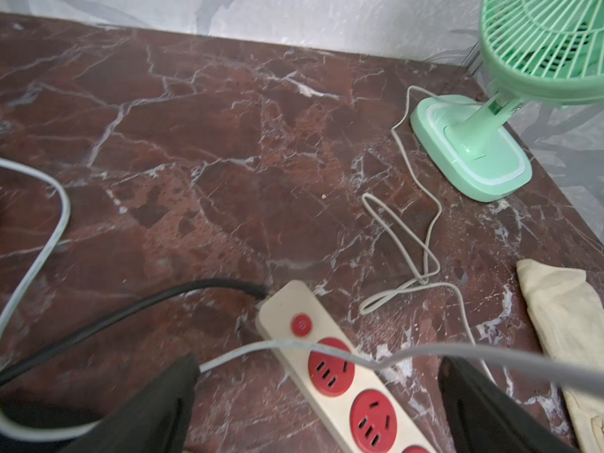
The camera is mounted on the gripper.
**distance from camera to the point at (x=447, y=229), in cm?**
approximately 32.3 centimeters

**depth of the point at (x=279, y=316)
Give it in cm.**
approximately 19.7 centimeters

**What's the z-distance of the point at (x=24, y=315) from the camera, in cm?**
approximately 18.8 centimeters

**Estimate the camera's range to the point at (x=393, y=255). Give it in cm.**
approximately 28.3 centimeters

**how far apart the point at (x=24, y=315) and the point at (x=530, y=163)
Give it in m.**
approximately 0.698 meters

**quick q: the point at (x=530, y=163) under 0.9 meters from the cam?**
yes

